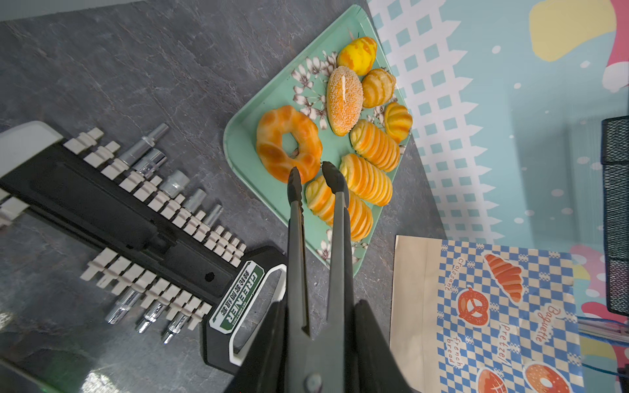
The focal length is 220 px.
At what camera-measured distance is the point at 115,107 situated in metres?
0.201

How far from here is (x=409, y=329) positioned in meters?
0.451

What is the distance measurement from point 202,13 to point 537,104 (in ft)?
2.175

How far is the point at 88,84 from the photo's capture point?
0.190m

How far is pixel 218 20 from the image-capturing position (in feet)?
0.890

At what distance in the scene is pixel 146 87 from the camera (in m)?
0.218

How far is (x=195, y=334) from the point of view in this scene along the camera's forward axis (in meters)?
0.231

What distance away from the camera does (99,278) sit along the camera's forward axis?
0.186 meters

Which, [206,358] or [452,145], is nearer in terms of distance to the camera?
[206,358]

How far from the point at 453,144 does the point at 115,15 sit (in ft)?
2.353

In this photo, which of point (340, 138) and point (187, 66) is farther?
point (340, 138)

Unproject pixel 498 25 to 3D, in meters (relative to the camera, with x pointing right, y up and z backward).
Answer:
(0.371, 0.317, -0.451)

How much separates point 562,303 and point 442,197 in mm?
462

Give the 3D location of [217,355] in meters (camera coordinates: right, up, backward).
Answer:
(-0.107, -0.163, -0.232)

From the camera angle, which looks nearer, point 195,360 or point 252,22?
point 195,360

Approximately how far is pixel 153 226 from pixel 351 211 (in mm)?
255

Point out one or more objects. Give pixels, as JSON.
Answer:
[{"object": "ring doughnut", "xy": [272, 142]}]

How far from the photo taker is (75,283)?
17.7cm
